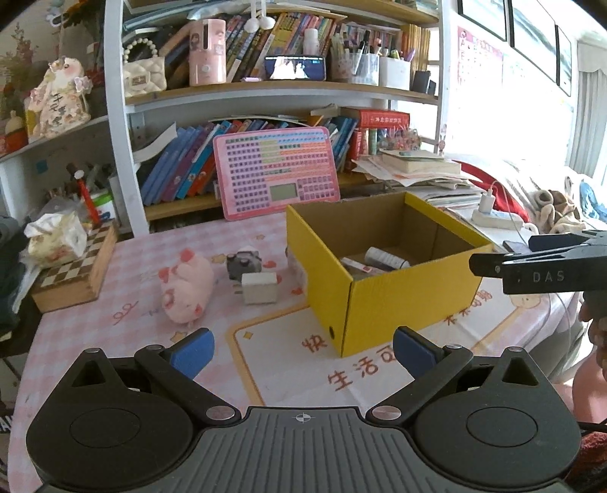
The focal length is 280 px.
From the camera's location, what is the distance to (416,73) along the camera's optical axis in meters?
0.720

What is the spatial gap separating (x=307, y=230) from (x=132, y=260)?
40.4cm

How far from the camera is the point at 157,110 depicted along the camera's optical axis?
704 millimetres

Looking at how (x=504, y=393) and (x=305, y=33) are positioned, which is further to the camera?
(x=305, y=33)

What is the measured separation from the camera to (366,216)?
50.2cm

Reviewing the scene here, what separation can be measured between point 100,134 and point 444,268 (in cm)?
98.3

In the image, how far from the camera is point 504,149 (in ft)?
4.663

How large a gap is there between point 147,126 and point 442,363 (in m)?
0.952

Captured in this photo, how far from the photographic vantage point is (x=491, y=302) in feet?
1.352

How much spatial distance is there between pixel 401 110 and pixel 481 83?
70.1 cm

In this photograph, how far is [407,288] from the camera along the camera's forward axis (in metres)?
0.307

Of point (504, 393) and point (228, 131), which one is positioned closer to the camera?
point (504, 393)

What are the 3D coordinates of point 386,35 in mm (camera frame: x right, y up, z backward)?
(266, 739, -678)

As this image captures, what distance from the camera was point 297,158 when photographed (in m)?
0.718

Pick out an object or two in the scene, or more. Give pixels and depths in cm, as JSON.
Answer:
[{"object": "pink keyboard toy", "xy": [277, 173], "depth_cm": 70.2}, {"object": "yellow cardboard box", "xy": [397, 303], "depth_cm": 31.5}, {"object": "white bottle", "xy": [386, 259], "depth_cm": 46.7}, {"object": "pink plush pig", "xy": [185, 289], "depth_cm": 35.8}, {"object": "white charger plug", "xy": [260, 288], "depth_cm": 40.5}]

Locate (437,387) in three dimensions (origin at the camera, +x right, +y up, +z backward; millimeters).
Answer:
(37, -35, -68)

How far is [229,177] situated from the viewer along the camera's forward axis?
0.658 m

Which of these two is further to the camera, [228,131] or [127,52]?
[228,131]
